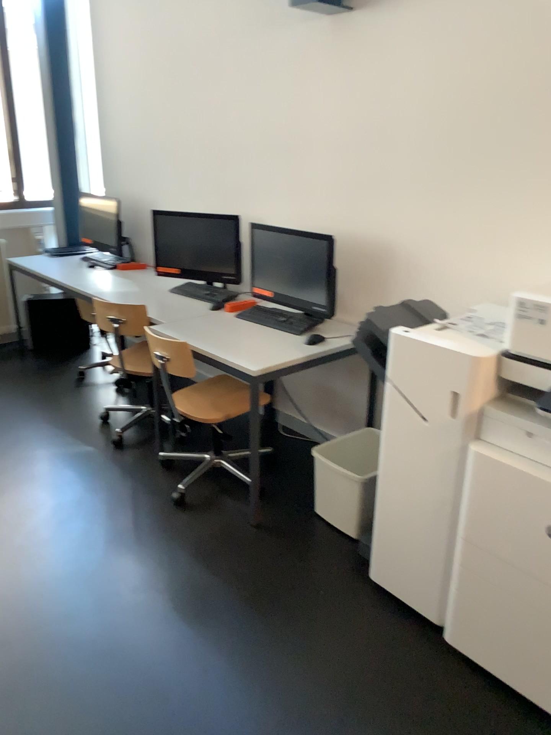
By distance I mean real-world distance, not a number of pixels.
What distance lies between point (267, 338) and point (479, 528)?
4.37 feet

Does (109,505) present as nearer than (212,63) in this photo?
Yes

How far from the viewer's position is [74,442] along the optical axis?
334 centimetres

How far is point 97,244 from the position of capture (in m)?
4.44

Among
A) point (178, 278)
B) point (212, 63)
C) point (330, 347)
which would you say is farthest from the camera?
point (178, 278)

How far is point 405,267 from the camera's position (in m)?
2.73

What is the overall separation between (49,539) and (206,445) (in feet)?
3.05

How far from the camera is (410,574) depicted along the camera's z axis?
2.09 metres

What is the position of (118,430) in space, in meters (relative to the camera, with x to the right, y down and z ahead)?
(-0.88, 0.40, 3.43)

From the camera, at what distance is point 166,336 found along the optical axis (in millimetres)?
2832

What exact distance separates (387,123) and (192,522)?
6.33 feet

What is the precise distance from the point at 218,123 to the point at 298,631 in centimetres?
274

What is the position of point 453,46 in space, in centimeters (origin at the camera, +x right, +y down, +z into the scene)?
(69, -120, 233)

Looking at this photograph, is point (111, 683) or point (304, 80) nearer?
point (111, 683)

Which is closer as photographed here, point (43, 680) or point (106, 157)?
point (43, 680)

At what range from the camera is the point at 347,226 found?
9.64 ft

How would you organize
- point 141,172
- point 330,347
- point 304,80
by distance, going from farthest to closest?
point 141,172 > point 304,80 > point 330,347

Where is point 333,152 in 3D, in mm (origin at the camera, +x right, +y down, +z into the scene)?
(280, -989, 2904)

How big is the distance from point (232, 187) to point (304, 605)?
235 cm

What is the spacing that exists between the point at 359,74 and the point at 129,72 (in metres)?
2.15

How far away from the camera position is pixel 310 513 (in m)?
2.74

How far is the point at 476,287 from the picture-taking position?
2486 millimetres

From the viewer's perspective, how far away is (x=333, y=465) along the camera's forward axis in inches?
102
